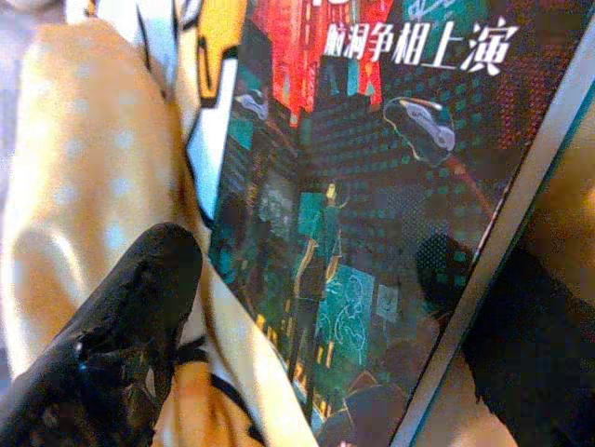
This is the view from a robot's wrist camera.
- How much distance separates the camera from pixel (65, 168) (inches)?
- approx. 7.5in
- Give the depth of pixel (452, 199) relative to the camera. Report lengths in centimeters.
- approx. 7.7cm
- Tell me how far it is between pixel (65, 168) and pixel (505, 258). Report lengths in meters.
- approx. 0.198m
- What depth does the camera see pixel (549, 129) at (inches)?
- approx. 2.5in
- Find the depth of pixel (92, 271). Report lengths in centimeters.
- approx. 18.1cm
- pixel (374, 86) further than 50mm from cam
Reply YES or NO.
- YES
